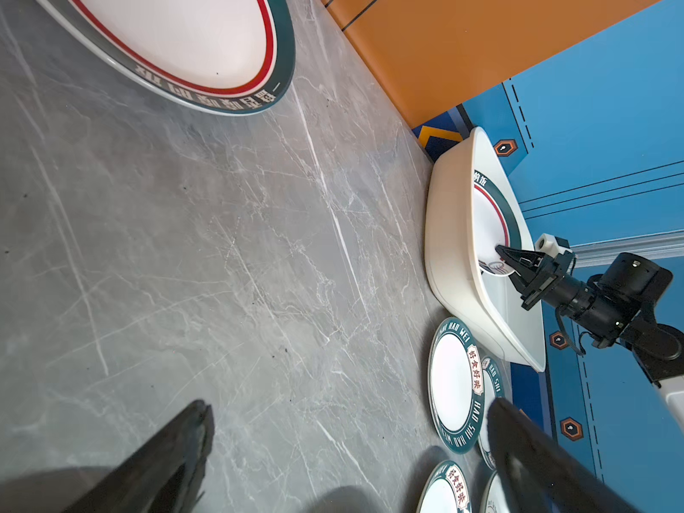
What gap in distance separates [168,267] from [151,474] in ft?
0.488

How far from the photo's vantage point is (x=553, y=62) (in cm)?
40.7

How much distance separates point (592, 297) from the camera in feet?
1.441

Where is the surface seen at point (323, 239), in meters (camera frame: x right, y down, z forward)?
(-0.019, -0.017, 0.300)

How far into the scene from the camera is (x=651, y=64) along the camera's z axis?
1.275 ft

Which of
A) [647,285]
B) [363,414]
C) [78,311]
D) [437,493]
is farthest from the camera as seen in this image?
[647,285]

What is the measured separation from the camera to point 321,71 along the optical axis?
0.337 meters

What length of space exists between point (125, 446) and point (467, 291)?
1.257ft

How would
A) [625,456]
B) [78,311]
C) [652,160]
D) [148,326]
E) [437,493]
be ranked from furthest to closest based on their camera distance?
[625,456] → [652,160] → [437,493] → [148,326] → [78,311]

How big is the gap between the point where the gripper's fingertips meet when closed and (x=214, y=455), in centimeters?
15.2

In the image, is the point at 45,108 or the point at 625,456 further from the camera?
the point at 625,456

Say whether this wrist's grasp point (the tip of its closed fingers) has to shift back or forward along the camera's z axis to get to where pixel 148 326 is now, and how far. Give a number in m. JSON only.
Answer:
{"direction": "forward", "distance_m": 0.084}

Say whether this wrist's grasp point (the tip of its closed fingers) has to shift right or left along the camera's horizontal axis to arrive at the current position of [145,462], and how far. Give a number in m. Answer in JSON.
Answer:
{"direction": "left", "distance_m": 0.046}

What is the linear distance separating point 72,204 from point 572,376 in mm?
972

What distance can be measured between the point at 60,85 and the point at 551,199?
803 mm

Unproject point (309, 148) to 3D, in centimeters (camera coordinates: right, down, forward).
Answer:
(-3.4, -10.7, 30.4)

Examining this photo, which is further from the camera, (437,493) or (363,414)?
(437,493)

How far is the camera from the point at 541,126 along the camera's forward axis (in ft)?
1.631

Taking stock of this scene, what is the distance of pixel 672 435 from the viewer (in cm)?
58.2

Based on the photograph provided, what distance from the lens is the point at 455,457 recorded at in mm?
447

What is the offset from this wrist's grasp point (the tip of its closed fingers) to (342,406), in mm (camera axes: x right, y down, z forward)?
(-1, 88, 190)

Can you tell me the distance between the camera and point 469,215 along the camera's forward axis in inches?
15.50

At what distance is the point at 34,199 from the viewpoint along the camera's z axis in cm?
15.0

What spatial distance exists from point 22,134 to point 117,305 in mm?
93

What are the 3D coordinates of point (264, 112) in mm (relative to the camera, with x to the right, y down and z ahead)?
(-72, -126, 269)

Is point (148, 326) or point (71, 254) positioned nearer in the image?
point (71, 254)

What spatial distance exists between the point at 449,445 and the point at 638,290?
1.151ft
